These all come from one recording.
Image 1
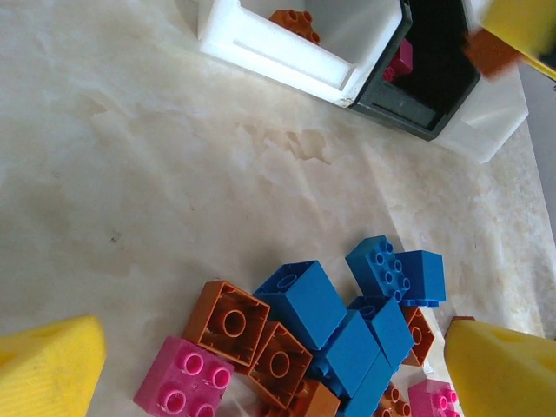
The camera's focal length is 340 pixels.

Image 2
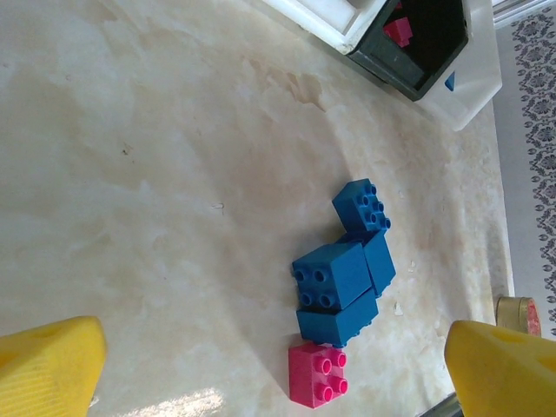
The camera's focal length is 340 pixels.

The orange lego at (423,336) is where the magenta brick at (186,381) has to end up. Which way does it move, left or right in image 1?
right
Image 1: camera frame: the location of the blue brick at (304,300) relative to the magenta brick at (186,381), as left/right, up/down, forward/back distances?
right 55 millimeters, up 27 millimeters, forward 36 millimeters
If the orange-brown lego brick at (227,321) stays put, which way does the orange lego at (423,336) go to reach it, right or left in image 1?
left
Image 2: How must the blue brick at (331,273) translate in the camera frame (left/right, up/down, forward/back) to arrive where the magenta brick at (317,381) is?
left 9 millimeters, down 65 millimeters, back 3 millimeters
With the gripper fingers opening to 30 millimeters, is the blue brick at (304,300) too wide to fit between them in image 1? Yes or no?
yes
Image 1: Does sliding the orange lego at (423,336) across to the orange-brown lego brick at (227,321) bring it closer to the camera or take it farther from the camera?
closer
